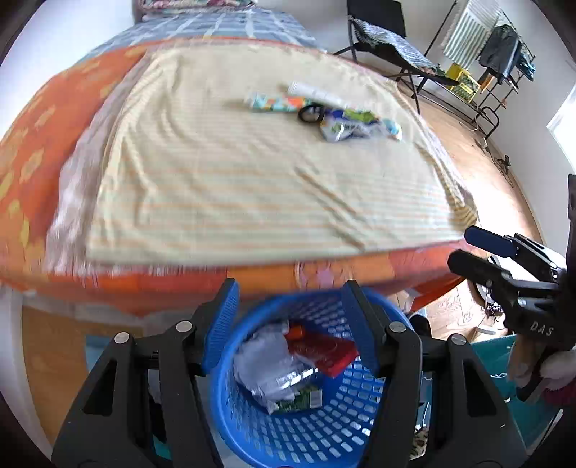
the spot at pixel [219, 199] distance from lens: 18 centimetres
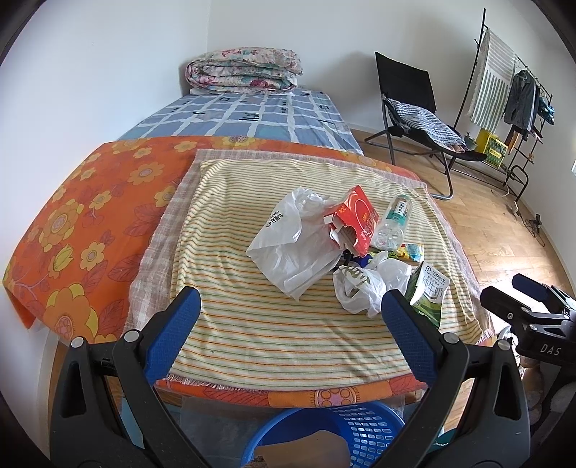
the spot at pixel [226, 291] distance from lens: 28 centimetres
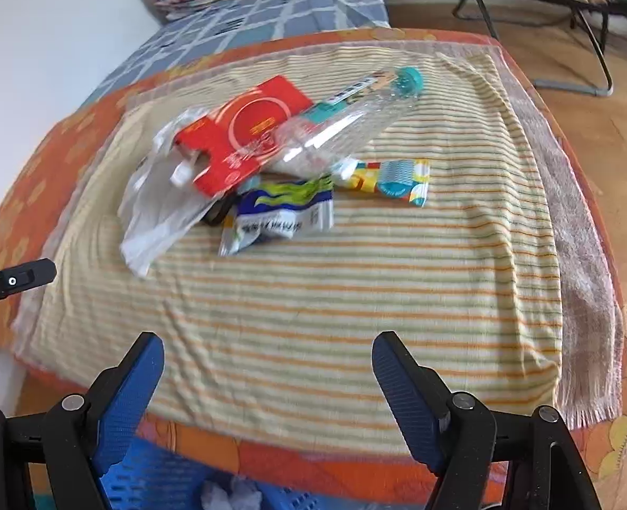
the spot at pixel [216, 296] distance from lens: 25 centimetres
